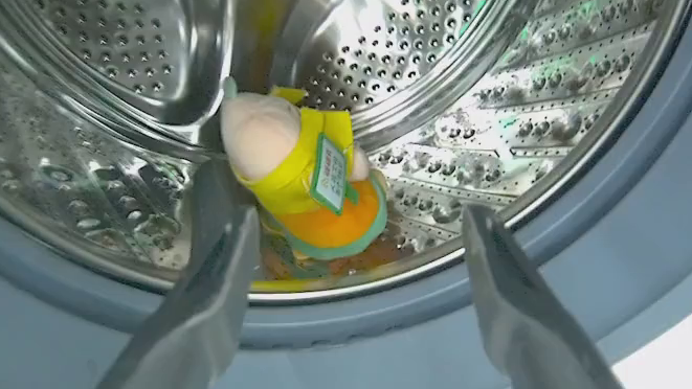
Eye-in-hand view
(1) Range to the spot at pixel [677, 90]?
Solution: around 20.1 centimetres
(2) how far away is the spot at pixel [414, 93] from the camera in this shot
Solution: around 55.2 centimetres
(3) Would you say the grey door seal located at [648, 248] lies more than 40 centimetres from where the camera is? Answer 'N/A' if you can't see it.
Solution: no
